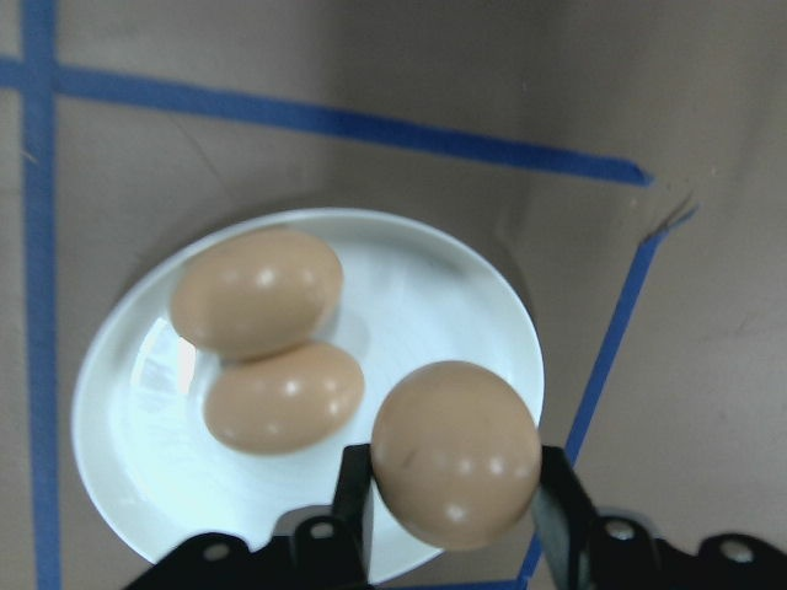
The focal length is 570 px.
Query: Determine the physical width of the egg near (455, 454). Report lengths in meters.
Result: 0.038 m
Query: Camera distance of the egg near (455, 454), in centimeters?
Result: 11.6 cm
